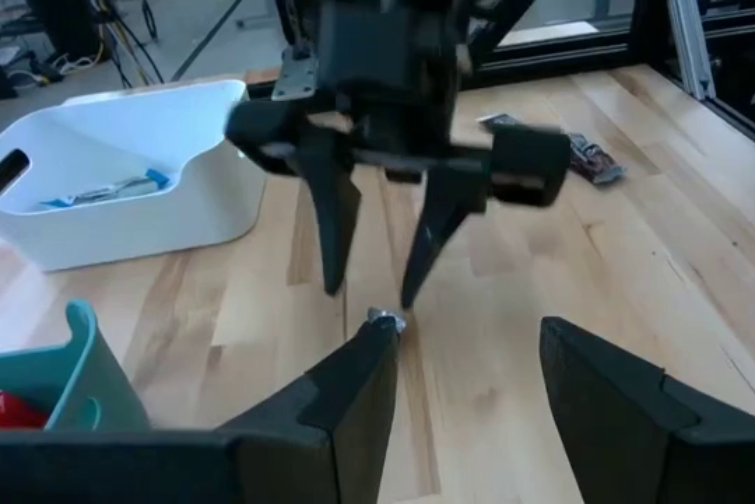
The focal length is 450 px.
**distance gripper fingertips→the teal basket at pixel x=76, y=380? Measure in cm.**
16.7

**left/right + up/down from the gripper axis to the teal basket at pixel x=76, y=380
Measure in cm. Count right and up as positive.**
(-15.0, -5.1)

